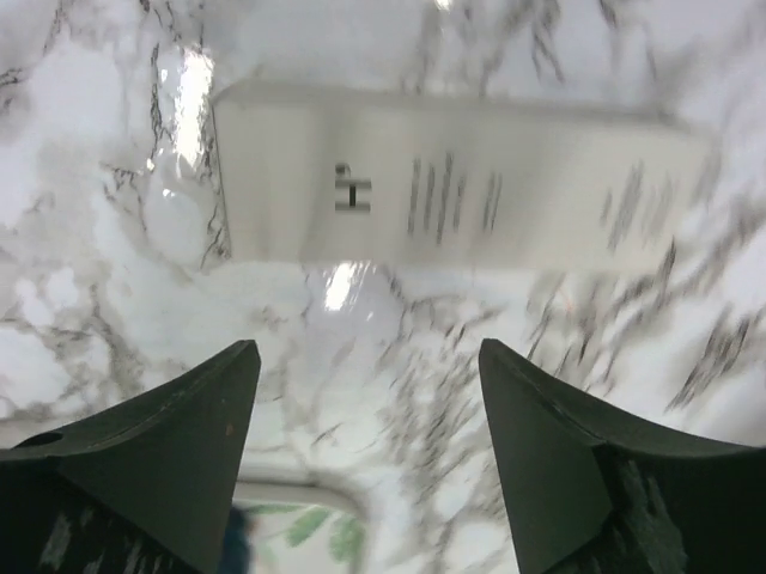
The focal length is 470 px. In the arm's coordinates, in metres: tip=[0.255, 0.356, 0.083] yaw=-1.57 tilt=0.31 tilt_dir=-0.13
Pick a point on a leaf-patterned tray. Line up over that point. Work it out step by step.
Leaf-patterned tray: at (309, 529)
Where the gripper would land: (364, 247)
Offset right in the picture ≈ -0.045 m
Offset up in the picture ≈ -0.215 m
Picture right, in the arm's axes = (cos(yaw), sin(yaw)) = (cos(-1.57), sin(-1.57)) = (0.001, -1.000)
Picture up, in the arm's axes = (-sin(yaw), cos(yaw)) = (1.000, 0.001)
Move = offset right × picture right + offset up × picture up = -0.045 × (0.001, -1.000) + (-0.215) × (1.000, 0.001) = (-0.215, 0.045) m
Target = tip + move = (0.255, 0.356) + (-0.215, 0.045) = (0.040, 0.401) m
Distance to move = √((-0.215)² + 0.045²) = 0.220 m
Already lined up (within 0.02 m)? 0.220 ≥ 0.02, so no
